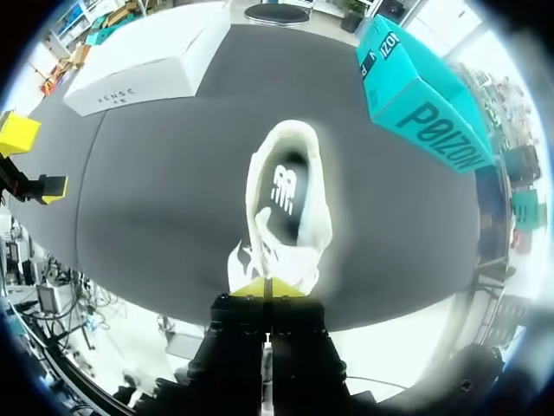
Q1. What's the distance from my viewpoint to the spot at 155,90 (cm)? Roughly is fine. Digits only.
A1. 24

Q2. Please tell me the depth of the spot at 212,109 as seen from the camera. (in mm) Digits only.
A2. 271

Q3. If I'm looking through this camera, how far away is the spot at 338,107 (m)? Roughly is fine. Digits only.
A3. 0.29

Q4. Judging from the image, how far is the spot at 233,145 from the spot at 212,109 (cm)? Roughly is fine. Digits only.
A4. 8

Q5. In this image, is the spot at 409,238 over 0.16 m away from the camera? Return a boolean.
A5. true

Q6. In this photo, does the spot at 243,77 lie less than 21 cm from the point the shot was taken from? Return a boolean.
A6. false

